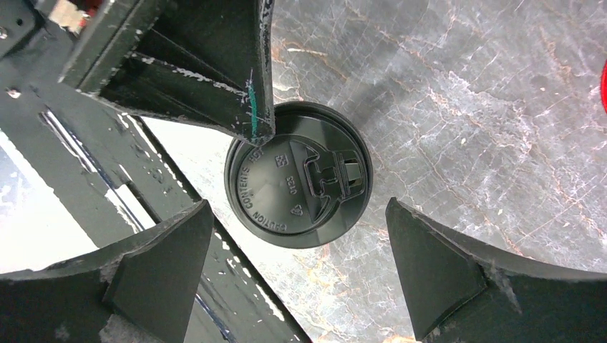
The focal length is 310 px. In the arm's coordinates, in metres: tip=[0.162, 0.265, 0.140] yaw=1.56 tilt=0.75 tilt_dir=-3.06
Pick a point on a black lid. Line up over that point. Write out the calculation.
Black lid: pixel (300, 179)
Spot straight below the gripper: (303, 194)
Offset right in the image ≈ -0.002 m
Offset up in the image ≈ 0.009 m
Image right, in the arm's axes = (cos(yaw), sin(yaw)) = (cos(1.56), sin(1.56)) = (0.011, 1.000)
Image up, in the arm's axes = (-sin(yaw), cos(yaw)) = (-1.000, 0.011)
Move = offset right × image right + offset up × image up = -0.002 × (0.011, 1.000) + 0.009 × (-1.000, 0.011) = (-0.009, -0.002) m
Target = tip + move = (0.162, 0.265) + (-0.009, -0.002) = (0.153, 0.263) m
Distance to move = √((-0.009)² + (-0.002)²) = 0.009 m
Lined up already (within 0.02 m)? 0.009 < 0.02, so yes
